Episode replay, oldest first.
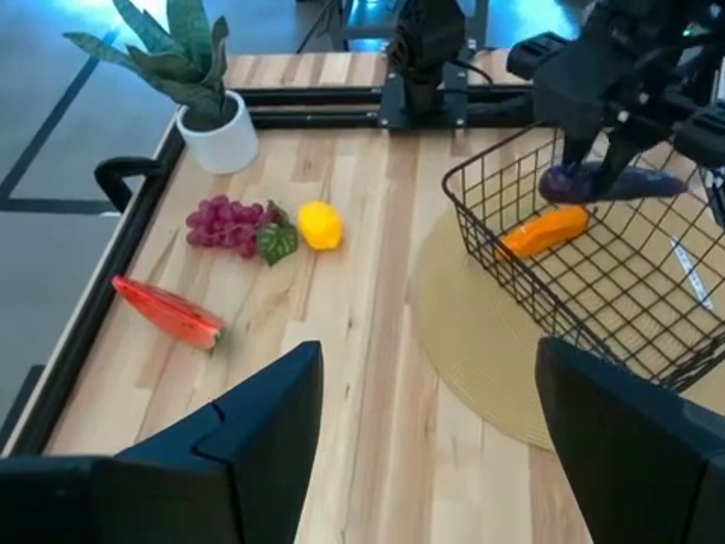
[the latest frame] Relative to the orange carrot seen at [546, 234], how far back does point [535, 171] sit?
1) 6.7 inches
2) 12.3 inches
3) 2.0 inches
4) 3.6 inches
4
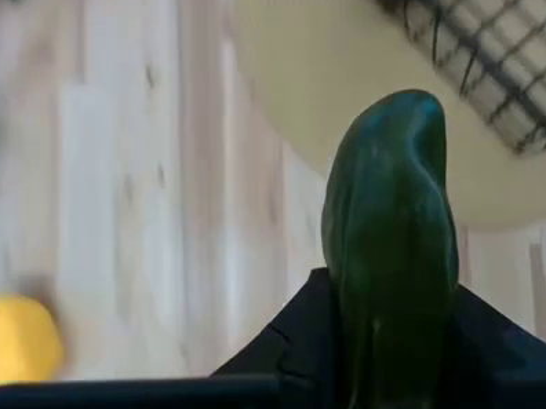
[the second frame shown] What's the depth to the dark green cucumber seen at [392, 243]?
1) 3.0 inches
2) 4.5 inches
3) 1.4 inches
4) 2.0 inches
1
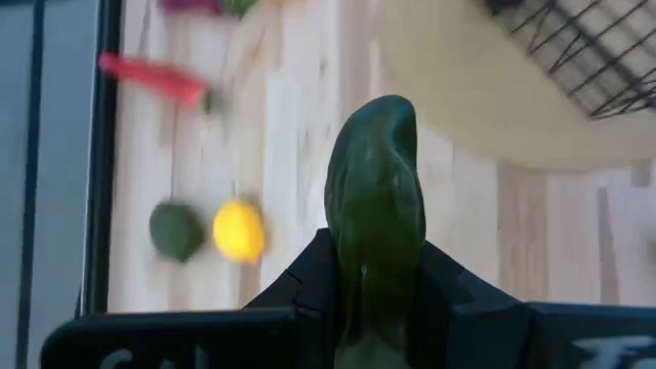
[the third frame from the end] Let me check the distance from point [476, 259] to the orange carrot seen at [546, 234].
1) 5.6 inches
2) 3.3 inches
2
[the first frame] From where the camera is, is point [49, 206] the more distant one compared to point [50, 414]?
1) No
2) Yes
2
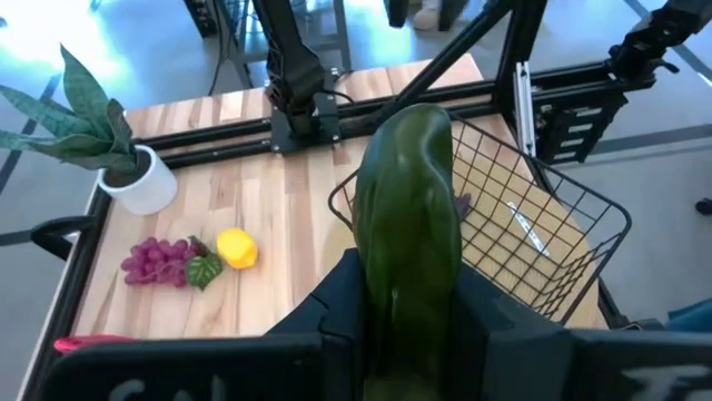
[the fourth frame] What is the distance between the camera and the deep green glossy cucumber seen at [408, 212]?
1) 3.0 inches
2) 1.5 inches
1
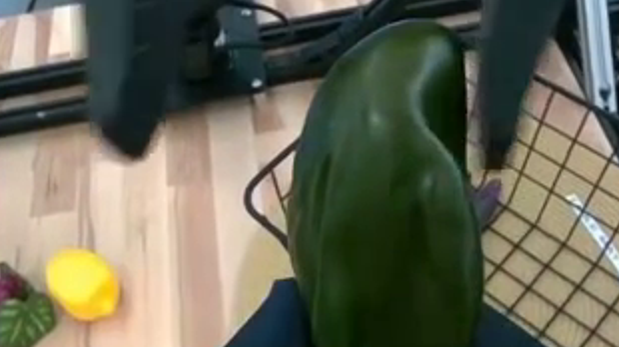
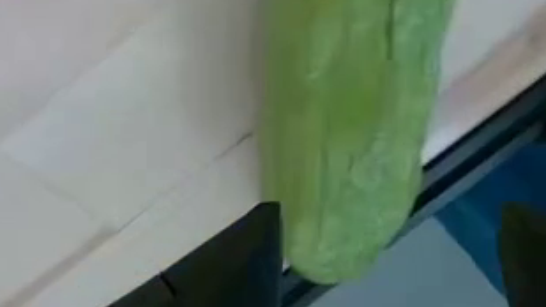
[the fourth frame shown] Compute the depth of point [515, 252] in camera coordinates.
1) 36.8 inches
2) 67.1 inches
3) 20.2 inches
3
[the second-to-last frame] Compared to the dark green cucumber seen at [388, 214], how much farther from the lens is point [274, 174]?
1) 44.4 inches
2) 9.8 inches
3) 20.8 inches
3
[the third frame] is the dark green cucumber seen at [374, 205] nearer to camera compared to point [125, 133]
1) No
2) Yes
2
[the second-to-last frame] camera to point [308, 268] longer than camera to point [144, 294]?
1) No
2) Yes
1
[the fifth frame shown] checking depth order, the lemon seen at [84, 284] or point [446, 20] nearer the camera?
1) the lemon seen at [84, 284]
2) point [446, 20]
1
